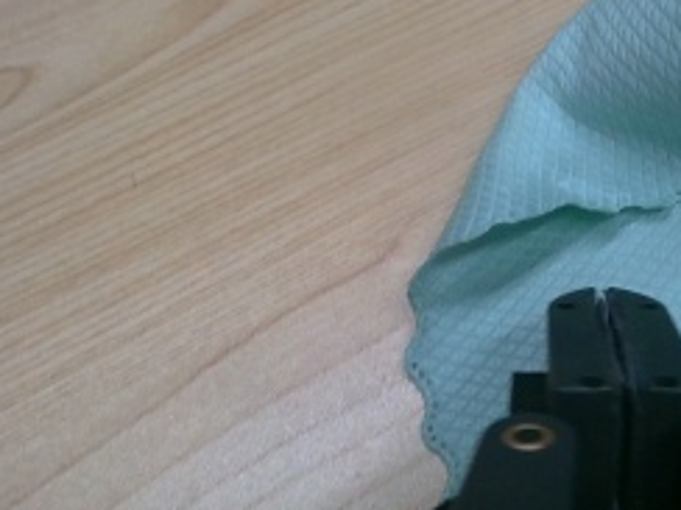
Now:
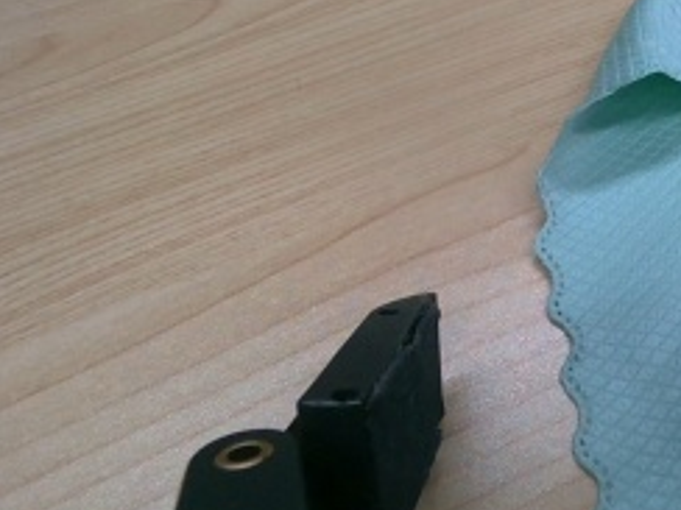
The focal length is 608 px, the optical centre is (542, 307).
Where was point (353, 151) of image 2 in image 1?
[201, 265]
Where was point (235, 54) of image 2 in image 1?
[54, 145]
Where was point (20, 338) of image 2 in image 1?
out of view
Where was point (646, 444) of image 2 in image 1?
out of view
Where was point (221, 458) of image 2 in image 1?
on the gripper
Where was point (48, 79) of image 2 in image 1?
out of view
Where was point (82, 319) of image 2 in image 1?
out of view
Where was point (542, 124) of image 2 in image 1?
[416, 209]
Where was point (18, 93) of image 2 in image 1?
out of view
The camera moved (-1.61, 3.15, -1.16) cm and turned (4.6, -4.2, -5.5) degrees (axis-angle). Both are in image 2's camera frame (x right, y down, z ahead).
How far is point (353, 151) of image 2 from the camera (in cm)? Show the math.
Same point in image 1: (201, 265)
Lens distortion: small
Without the rotation = (201, 265) rotated by (-4.6, 4.2, 5.5) degrees = (262, 285)
Shift in y = 285 − 151 = 134 px
Pixels from centre = 285 − 307 = -22 px
Depth = (focal length × move down − pixels from centre × move ahead) ÷ shift = (608 × 3.15 − (-22) × (-1.16)) ÷ 134 = (1915.2 − 25.52) ÷ 134 = 1889.68 ÷ 134 = 14.1 cm
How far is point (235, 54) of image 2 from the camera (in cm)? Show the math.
Same point in image 1: (54, 145)
Lens distortion: small
Without the rotation = (54, 145) rotated by (-4.6, 4.2, 5.5) degrees = (146, 163)
Shift in y = 163 − 54 = 109 px
Pixels from centre = 163 − 307 = -144 px
Depth = (focal length × move down − pixels from centre × move ahead) ÷ shift = (608 × 3.15 − (-144) × (-1.16)) ÷ 109 = (1915.2 − 167.04) ÷ 109 = 1748.16 ÷ 109 = 16.0 cm
